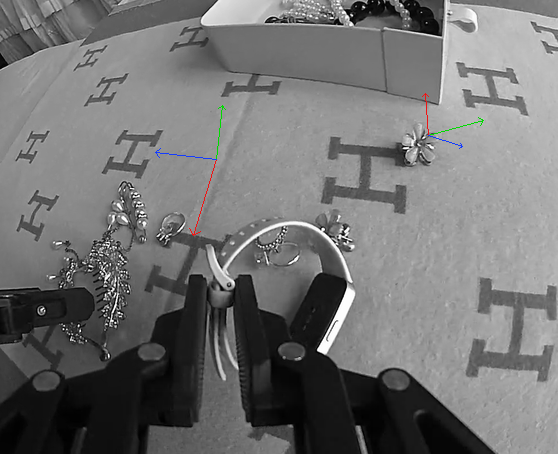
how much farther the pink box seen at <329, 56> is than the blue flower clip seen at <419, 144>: 1.1 in
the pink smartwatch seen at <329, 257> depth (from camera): 6.0 in
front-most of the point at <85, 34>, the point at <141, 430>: the point at <141, 430>
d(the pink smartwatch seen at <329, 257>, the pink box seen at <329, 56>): 4.9 in
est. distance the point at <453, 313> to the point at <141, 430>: 5.2 in
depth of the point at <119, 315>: 7.0 in
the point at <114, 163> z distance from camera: 9.4 in
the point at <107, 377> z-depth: 2.4 in
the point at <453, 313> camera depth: 5.4 in
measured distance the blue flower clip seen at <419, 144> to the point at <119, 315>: 7.5 in
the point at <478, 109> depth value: 6.9 in
